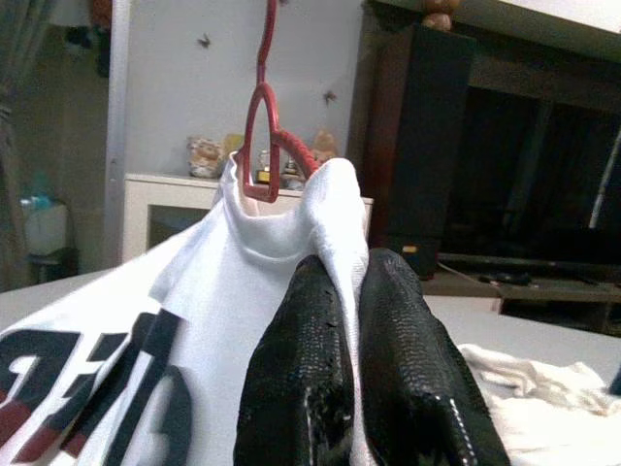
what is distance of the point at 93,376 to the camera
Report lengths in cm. 26.0cm
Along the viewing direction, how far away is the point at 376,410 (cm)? 6.1cm
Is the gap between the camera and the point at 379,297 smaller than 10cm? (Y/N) Y
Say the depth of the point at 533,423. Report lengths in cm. 39.3cm
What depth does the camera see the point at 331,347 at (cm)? 6.2cm
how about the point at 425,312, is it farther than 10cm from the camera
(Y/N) N
